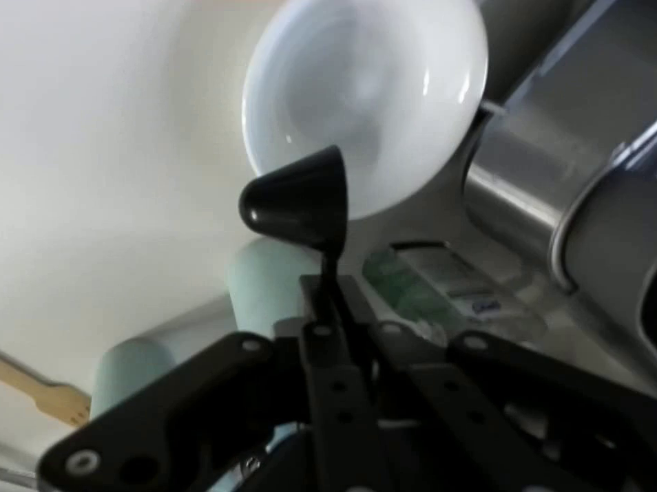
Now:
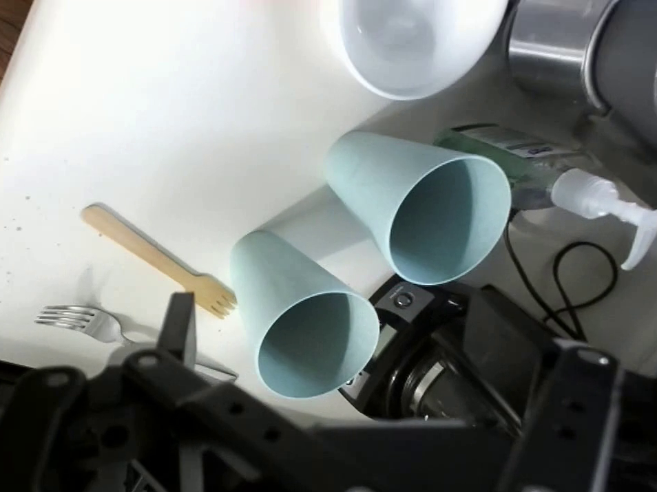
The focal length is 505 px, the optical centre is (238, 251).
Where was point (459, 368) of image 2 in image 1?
out of view
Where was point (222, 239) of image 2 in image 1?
[90, 346]
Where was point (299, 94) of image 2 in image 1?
[200, 189]
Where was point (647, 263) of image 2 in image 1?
hidden
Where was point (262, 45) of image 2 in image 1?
[152, 126]
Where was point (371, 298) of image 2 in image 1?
hidden
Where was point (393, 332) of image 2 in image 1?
hidden
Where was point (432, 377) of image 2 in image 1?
out of view
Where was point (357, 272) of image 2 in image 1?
hidden
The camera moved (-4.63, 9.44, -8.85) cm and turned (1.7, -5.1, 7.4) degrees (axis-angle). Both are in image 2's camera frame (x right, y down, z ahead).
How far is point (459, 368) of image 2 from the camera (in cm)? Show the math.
Same point in image 1: out of view, so can't triangulate
Depth by eye ≈ 43.1 cm
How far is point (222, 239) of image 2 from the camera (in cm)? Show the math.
Same point in image 1: (90, 346)
Lens distortion: small
Without the rotation = (90, 346) rotated by (-1.7, 5.1, -7.4) degrees = (151, 375)
Parallax in y = 375 - 239 = 136 px
Pixels from centre = 375 - 251 = 124 px
Depth = (focal length * move down - pixels from centre * move ahead) / parallax = (505 * 9.44 - 124 * (-8.85)) / 136 = (4767.2 - (-1097.4)) / 136 = 5864.6 / 136 = 43.1 cm
